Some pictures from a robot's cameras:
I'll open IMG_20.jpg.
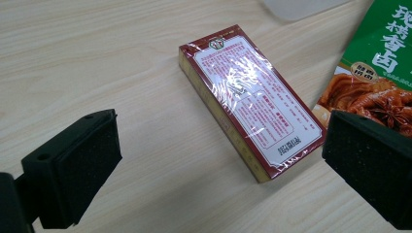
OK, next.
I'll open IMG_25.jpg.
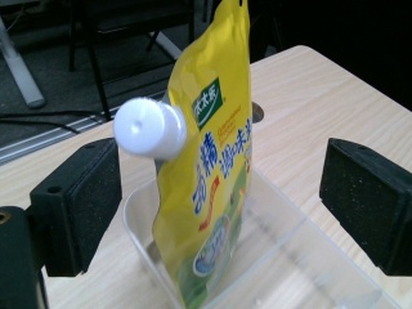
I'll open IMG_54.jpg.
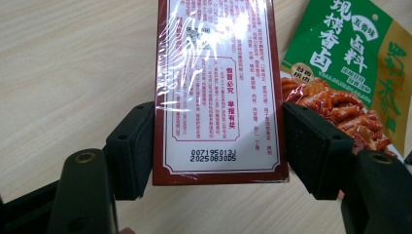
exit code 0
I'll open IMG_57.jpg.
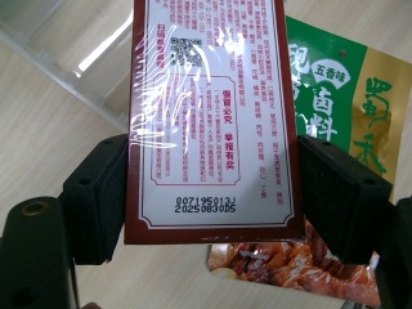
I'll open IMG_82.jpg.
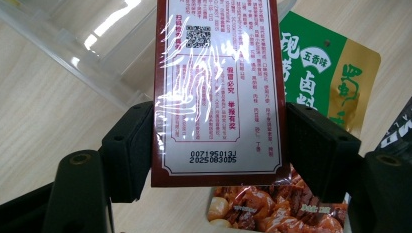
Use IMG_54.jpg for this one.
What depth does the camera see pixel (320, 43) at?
22.1 cm.
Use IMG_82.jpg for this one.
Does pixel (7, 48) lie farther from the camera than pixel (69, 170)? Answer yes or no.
Yes.
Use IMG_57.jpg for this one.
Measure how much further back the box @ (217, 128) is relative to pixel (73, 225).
2.1 cm.
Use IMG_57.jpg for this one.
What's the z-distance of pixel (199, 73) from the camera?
9.1 cm.
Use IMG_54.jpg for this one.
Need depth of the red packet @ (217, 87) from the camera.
8.6 cm.
